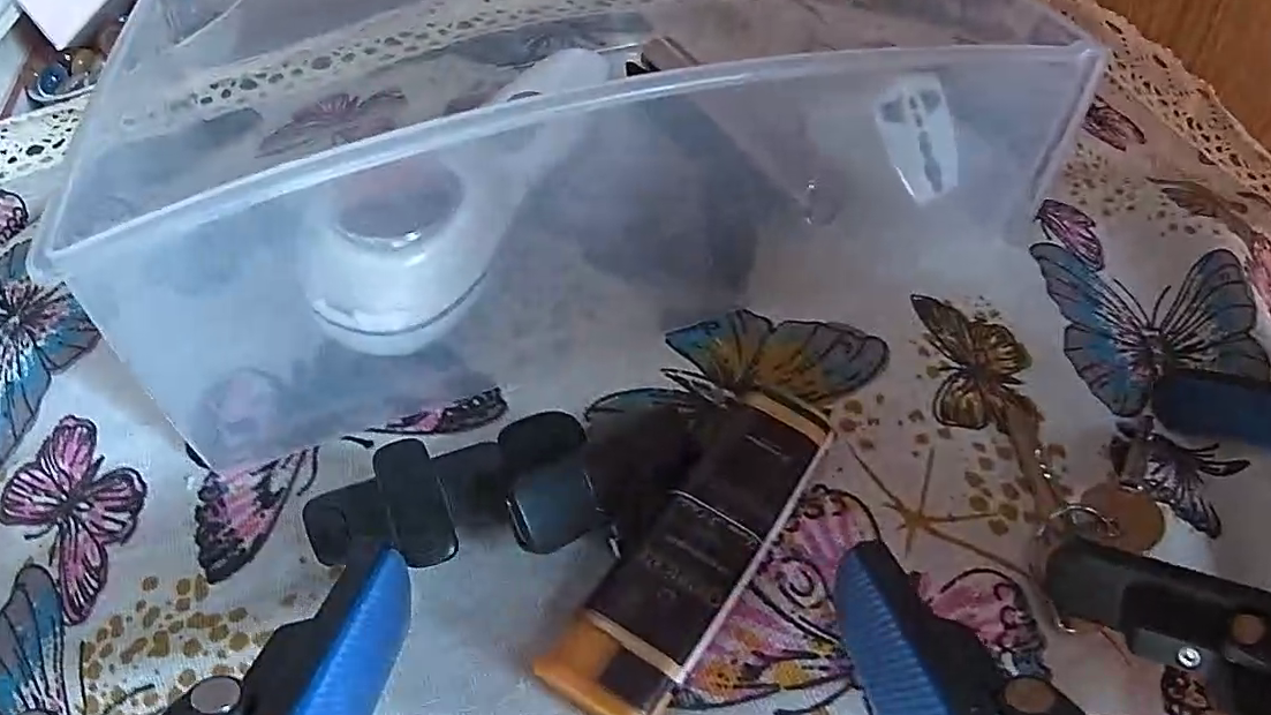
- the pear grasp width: Not in the image.
- pixel of the dark brown slim box: (698, 552)
